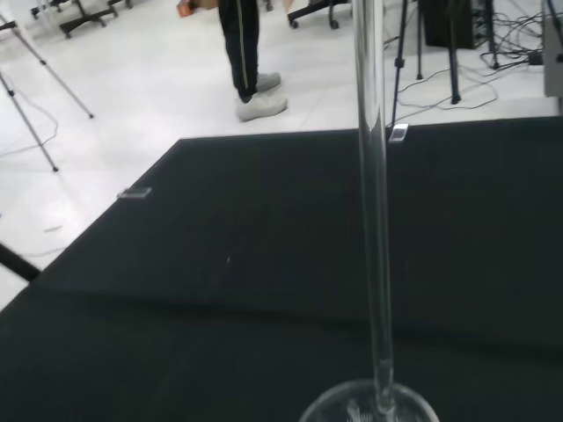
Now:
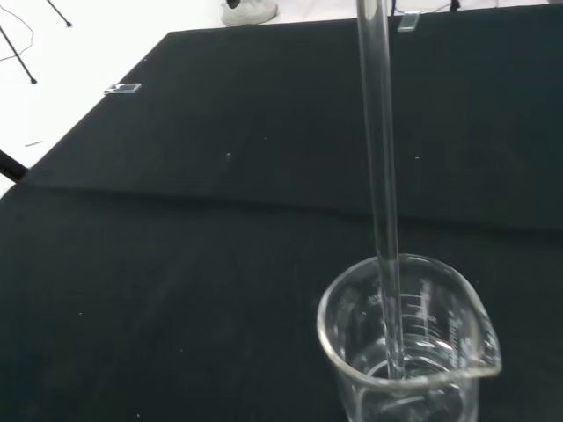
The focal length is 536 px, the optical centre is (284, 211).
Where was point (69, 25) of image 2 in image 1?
[91, 117]
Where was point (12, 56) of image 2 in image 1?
[35, 146]
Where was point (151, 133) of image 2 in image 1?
[157, 237]
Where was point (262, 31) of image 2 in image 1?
[265, 139]
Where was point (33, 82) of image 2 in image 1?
[56, 170]
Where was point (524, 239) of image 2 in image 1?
[505, 355]
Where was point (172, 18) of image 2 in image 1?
[189, 111]
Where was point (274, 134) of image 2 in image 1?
[271, 241]
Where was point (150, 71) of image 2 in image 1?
[161, 177]
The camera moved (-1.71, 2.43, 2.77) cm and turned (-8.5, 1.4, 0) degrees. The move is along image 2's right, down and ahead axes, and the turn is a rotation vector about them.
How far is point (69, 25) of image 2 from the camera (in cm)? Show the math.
Same point in image 1: (91, 117)
Lens distortion: small
With the camera's turn undone = (91, 117) rotated by (8.5, -1.4, 0) degrees = (68, 31)
Shift in y = 31 - 25 = 6 px, too small to triangulate
Depth by eye ≈ 327.5 cm
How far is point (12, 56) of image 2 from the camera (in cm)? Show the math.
Same point in image 1: (35, 146)
Lens distortion: small
With the camera's turn undone = (35, 146) rotated by (8.5, -1.4, 0) degrees = (11, 62)
Shift in y = 62 - 56 = 6 px, too small to triangulate
Depth by eye ≈ 307.6 cm
